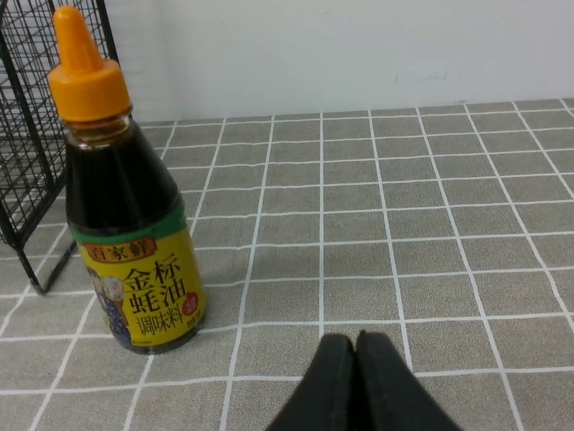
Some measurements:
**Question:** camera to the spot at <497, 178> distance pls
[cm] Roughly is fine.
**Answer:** 45 centimeters

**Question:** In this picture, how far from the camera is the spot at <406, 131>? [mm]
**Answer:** 529 millimeters

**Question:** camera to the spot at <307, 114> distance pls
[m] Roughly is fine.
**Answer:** 0.58 meters

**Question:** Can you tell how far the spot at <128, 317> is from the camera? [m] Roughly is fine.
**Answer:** 0.31 meters

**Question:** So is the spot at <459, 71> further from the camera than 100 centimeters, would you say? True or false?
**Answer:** false

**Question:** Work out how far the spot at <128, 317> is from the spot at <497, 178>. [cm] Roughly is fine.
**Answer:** 30 centimeters

